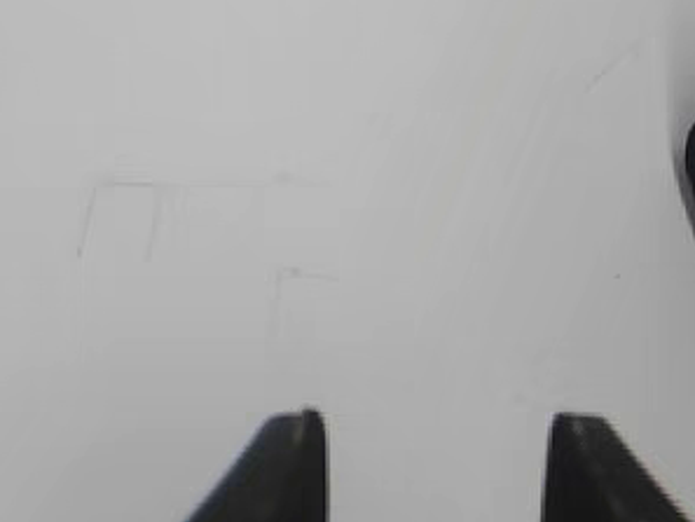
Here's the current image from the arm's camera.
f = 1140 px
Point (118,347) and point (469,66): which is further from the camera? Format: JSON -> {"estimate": "point (469,66)"}
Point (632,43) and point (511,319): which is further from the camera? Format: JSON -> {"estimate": "point (632,43)"}
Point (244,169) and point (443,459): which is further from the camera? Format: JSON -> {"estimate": "point (244,169)"}
